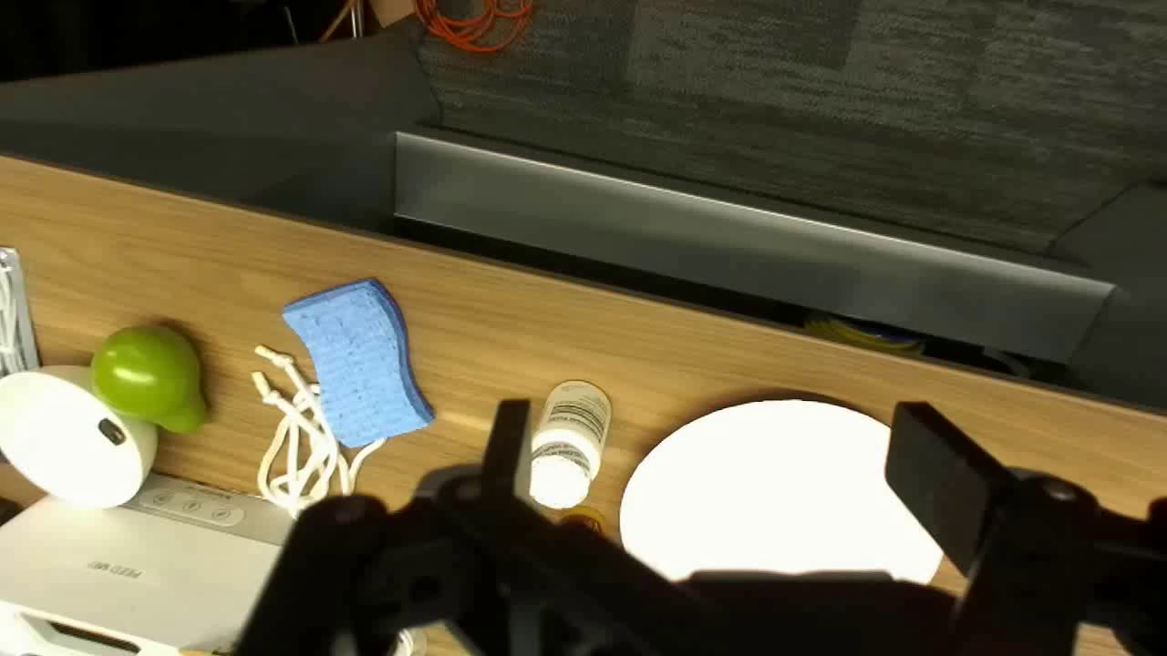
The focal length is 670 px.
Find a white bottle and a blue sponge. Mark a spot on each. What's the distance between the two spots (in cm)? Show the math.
White bottle: pixel (569, 438), depth ~ 39.5 cm
Blue sponge: pixel (346, 322), depth ~ 44.6 cm
Gap in the image plane ~ 16.5 cm
Depth gap = 44.6 - 39.5 = 5.1 cm
Distance = sqrt(gap in the image plane**2 + depth gap**2) = sqrt(16.5**2 + 5.1**2) = 17.3 cm
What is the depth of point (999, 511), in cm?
10.5
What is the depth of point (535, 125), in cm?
147.6
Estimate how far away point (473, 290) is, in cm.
44.5
